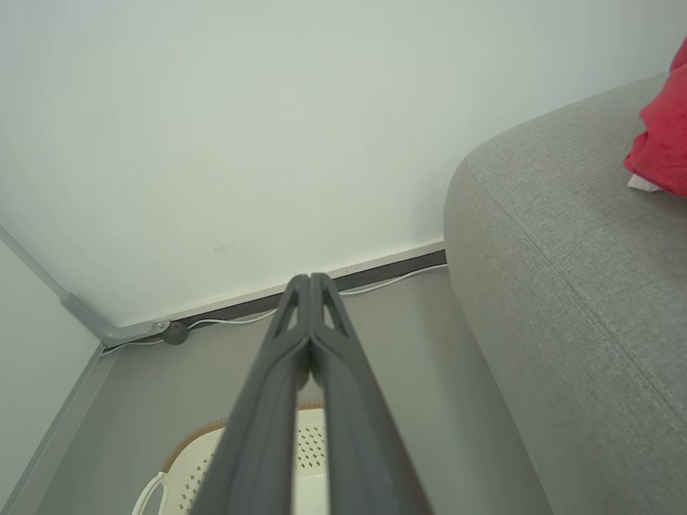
Q: From the camera, how far is the point at x=54, y=199? A rough figure will do.
A: around 23 inches
Q: Does the seat near x=591, y=300 appear closer to the camera than the point at x=453, y=492 in this picture?
A: yes
Q: In terms of distance from the camera, by what margin does the point at x=300, y=175 exceed the point at x=658, y=267? A rough figure will do.
A: around 15 inches
Q: The seat near x=591, y=300 to the point at x=54, y=199, how far? A rough figure will do.
A: around 31 inches
Q: Tell me how far it is between the point at x=658, y=267 and the point at x=453, y=492. A rough figure will do.
A: around 13 inches
Q: Camera distance of the point at x=102, y=43? A rough figure will do.
A: around 18 inches
